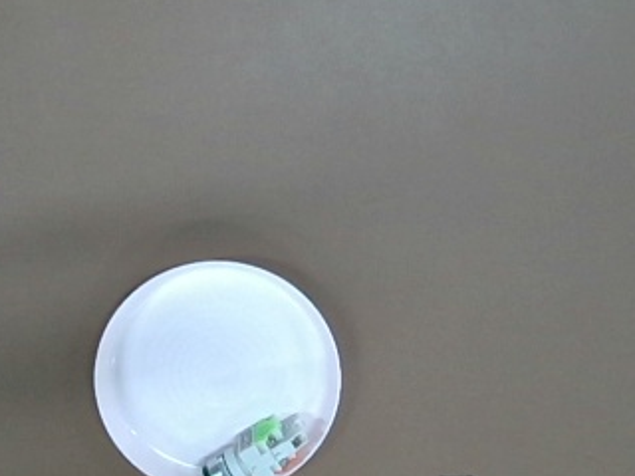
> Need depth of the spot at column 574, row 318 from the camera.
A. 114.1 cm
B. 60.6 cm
B
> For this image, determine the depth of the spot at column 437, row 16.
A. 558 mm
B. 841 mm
A
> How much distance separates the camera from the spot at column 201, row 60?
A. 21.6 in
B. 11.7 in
A
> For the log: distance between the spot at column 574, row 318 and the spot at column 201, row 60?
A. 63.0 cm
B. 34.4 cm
B
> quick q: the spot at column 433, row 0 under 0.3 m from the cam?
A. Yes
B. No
B
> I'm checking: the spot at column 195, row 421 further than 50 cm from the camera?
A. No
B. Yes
B
